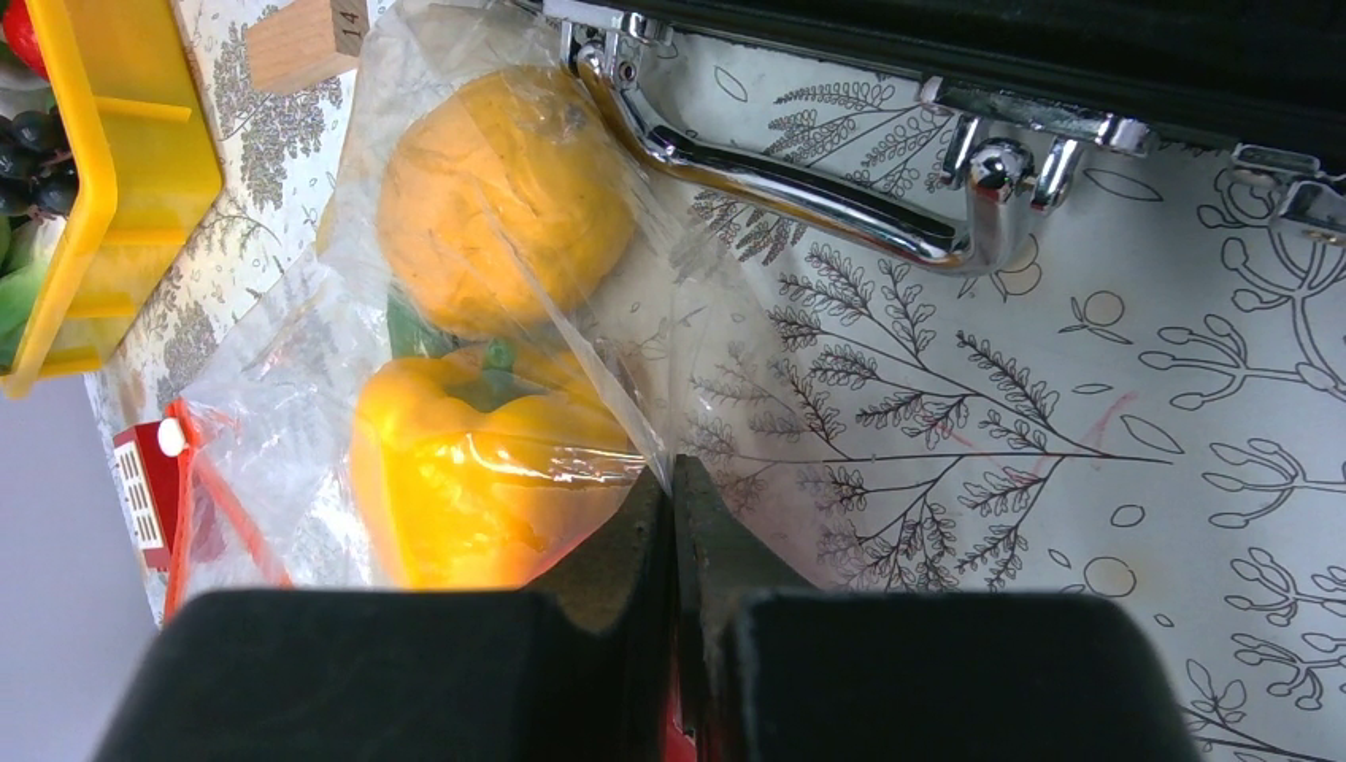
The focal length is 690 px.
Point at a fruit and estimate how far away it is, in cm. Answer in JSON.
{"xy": [502, 197], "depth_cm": 17.0}
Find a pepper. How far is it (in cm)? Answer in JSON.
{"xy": [497, 467], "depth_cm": 16.0}
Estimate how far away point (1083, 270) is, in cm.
13.2
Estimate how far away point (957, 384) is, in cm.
15.1
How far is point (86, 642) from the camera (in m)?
0.66
